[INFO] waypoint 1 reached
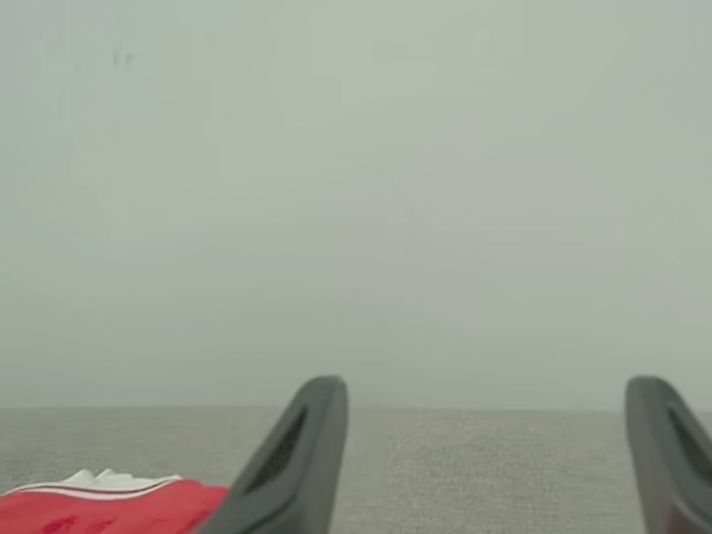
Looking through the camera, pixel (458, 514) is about 35.5 centimetres away.
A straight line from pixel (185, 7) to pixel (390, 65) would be 18.4 centimetres long.
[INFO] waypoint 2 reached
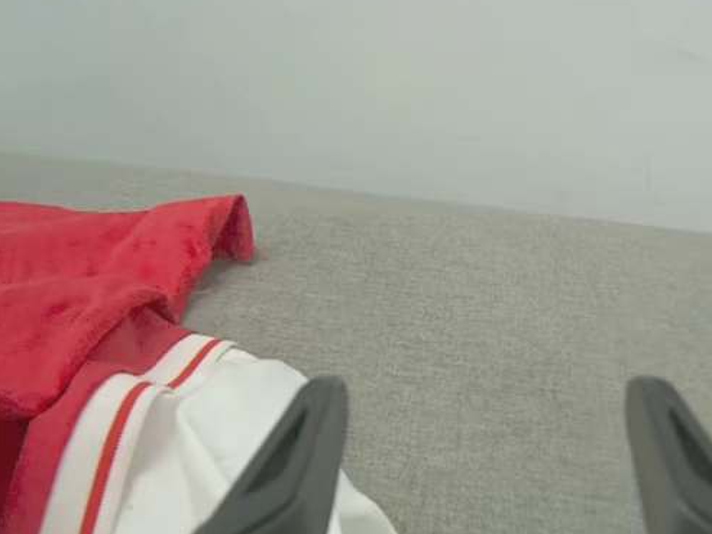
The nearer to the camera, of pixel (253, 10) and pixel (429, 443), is pixel (429, 443).
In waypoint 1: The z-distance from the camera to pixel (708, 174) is 57.7 centimetres.
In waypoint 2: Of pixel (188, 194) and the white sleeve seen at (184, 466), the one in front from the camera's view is the white sleeve seen at (184, 466).
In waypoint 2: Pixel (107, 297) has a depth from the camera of 26.6 centimetres.
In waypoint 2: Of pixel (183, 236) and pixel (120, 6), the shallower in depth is pixel (183, 236).
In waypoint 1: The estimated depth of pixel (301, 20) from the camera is 64.4 centimetres.
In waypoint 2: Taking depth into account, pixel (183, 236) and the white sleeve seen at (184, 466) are 13.7 centimetres apart.
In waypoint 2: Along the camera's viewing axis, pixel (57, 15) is 65.7 centimetres out.
